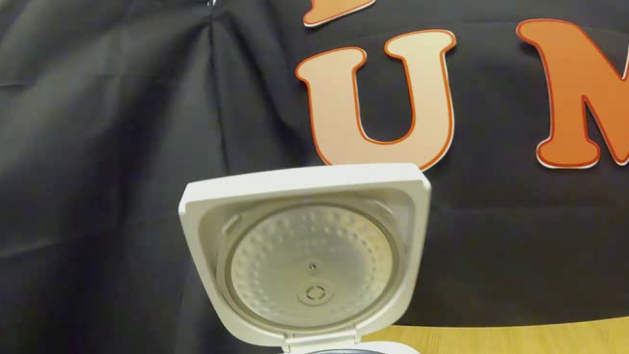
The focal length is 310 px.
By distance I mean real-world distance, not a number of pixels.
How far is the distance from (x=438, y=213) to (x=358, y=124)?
241 millimetres

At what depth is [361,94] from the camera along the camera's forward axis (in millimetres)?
573

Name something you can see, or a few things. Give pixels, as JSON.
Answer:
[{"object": "rice cooker", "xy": [317, 330]}]

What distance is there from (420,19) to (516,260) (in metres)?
0.543

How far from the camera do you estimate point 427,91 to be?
1.631ft

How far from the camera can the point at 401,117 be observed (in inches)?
21.06

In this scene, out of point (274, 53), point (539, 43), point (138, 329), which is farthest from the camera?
point (274, 53)

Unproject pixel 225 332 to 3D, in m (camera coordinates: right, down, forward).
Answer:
(-0.225, 0.409, 0.630)

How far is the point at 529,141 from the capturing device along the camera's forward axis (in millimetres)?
416

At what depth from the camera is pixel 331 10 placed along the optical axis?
59.9 centimetres

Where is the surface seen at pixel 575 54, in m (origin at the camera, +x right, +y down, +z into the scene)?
(0.415, -0.264, 0.340)

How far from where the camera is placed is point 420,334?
57.4 cm

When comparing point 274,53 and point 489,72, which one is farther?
point 274,53

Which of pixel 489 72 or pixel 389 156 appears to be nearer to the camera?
pixel 489 72

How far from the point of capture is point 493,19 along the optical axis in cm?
41.7

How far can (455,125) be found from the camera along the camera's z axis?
480 millimetres

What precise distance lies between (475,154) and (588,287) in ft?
1.280

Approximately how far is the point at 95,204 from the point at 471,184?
0.716 metres
